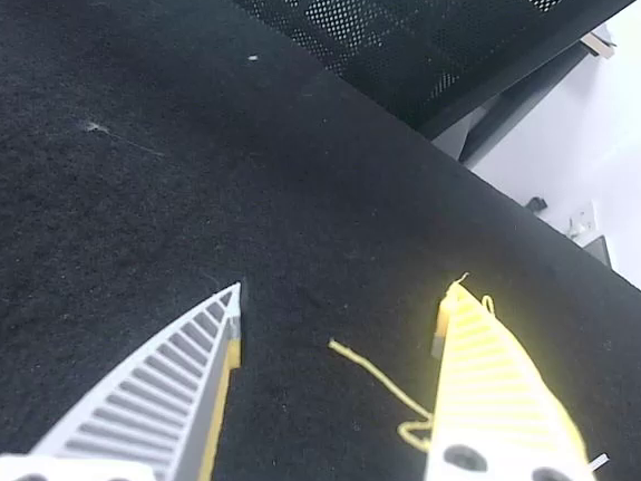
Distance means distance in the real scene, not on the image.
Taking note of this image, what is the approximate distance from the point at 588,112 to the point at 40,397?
1769 mm

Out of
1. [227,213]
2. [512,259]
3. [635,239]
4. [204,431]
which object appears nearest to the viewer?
[204,431]

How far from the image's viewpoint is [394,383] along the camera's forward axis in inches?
9.67

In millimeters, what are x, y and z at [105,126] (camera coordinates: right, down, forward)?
(-105, -56, 244)

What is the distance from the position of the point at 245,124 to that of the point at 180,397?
23.4cm

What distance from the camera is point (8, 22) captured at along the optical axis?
0.25m

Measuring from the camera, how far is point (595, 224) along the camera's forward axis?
1634 millimetres

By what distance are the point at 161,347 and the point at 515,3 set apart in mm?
348

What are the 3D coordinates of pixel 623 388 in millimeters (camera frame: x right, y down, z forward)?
(196, 96, 339)

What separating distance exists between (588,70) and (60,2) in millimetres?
1621

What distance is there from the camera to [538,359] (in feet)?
1.03

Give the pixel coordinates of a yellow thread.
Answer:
[382, 381]

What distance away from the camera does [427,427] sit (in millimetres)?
240

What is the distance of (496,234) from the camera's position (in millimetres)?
375

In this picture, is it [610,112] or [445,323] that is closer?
[445,323]

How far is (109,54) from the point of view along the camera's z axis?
275mm

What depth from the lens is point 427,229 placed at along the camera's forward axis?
0.34 meters

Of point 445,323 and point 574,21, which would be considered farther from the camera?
point 574,21
